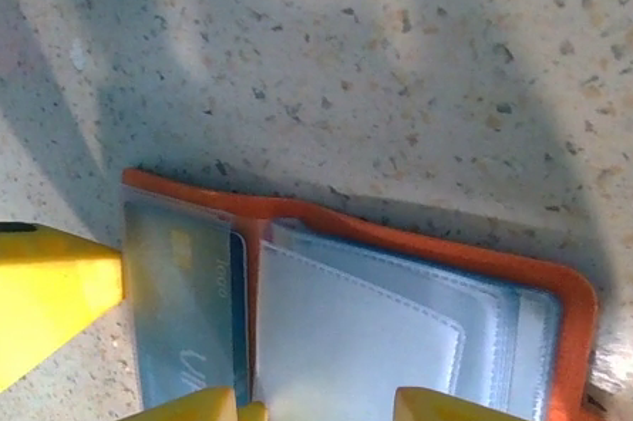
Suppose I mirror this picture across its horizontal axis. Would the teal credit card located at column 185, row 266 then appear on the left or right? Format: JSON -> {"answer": "left"}
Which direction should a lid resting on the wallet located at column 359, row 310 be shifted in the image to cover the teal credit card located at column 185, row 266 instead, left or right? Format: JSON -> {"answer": "left"}
